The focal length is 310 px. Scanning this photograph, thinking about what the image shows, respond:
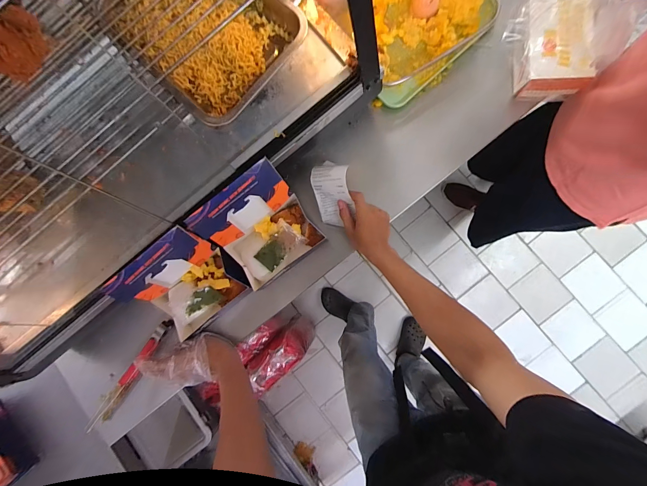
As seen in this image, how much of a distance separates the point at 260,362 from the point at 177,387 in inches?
18.53

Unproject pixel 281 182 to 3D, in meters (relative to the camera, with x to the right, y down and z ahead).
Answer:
(-0.078, -0.113, 0.571)

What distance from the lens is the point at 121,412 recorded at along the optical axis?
69.6 cm

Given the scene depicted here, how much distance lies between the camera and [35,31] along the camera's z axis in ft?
1.34

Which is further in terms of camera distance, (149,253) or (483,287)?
(483,287)

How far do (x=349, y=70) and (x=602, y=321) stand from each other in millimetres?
1663

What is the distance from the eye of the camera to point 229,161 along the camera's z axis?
523 mm

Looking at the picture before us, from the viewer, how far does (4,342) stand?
0.59 meters

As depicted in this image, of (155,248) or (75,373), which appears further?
(75,373)

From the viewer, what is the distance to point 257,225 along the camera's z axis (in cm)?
62.7

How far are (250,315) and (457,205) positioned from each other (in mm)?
1169

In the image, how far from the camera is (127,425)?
70.1 centimetres

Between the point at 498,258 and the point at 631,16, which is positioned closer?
the point at 631,16

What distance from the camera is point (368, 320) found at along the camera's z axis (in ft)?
3.98

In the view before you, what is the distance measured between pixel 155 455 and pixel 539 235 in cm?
191.5

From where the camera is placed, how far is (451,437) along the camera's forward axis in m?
0.53

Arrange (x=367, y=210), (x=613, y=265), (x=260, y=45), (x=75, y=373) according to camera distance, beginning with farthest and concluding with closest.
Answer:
(x=613, y=265) > (x=75, y=373) > (x=367, y=210) > (x=260, y=45)

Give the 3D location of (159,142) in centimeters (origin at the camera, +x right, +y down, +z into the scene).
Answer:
(-30.2, -18.5, 55.9)

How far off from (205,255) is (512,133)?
3.164 ft

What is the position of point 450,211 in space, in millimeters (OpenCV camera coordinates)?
(611, -150, 1467)

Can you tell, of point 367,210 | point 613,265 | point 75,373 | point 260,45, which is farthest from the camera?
point 613,265

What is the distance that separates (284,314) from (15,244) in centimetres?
106.7

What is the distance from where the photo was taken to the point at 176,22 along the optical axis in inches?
18.88
